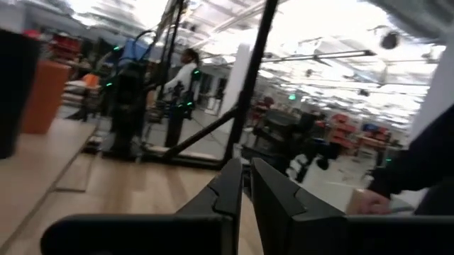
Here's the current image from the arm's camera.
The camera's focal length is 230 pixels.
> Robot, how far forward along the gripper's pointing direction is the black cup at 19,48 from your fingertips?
~13.3cm
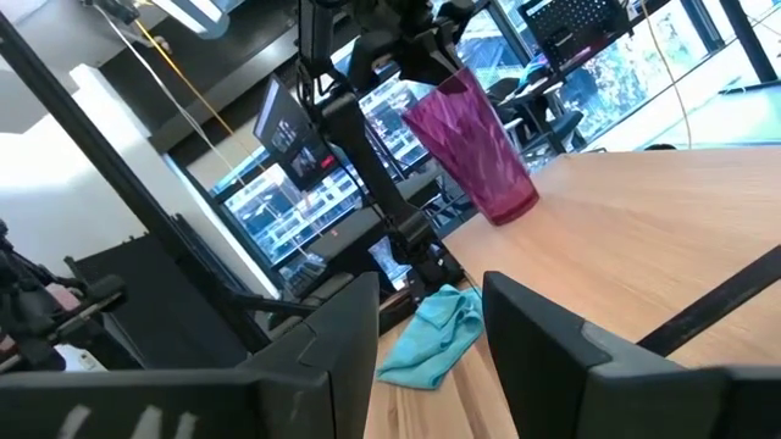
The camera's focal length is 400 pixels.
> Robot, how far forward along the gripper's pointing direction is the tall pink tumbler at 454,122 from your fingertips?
~33.3cm
